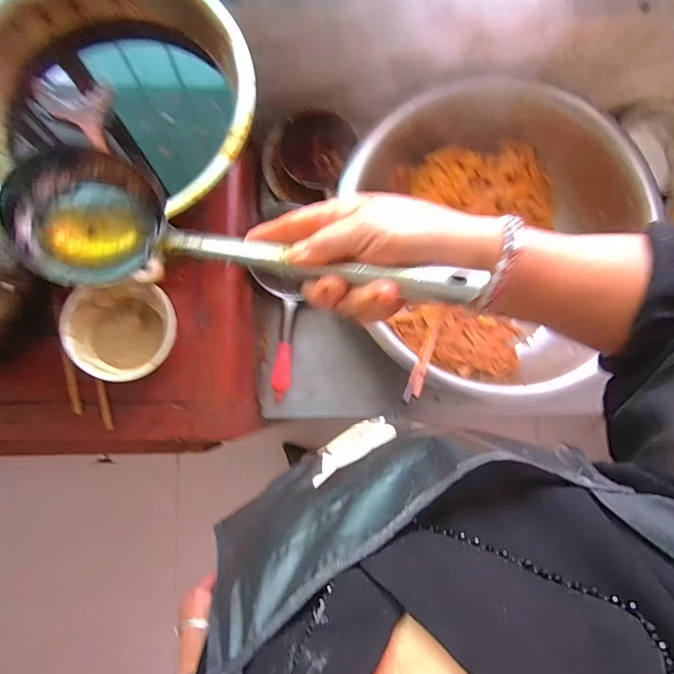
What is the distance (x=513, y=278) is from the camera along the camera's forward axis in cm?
28.1

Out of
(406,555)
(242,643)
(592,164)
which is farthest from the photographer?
(592,164)

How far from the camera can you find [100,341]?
55.2 cm

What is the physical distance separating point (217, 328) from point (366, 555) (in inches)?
17.24

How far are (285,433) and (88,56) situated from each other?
111.6cm

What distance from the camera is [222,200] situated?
62.2 centimetres

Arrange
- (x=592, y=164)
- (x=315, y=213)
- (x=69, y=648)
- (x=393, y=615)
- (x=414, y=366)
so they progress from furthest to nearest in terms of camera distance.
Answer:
(x=69, y=648) → (x=592, y=164) → (x=414, y=366) → (x=315, y=213) → (x=393, y=615)

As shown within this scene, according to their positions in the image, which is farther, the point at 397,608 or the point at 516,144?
the point at 516,144

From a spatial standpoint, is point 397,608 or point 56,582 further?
point 56,582

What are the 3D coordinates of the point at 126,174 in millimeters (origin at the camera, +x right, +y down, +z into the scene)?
(-186, -142, 382)

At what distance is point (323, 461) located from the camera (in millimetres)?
369

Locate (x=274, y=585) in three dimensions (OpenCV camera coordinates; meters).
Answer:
(-0.039, 0.154, 0.253)

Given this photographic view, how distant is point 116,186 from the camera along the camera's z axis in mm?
382

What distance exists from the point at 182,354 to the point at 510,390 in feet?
1.64

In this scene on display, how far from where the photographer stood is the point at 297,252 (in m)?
0.29

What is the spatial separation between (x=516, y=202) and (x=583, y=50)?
0.25 meters

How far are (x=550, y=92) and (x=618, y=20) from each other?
0.385ft

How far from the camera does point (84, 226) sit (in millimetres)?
376

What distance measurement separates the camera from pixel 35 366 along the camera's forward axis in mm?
561

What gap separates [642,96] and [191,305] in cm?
91.4

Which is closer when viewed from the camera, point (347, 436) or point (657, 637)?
point (657, 637)

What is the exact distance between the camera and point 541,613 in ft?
0.56

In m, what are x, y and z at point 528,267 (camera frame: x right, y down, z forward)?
(0.124, -0.044, 0.277)
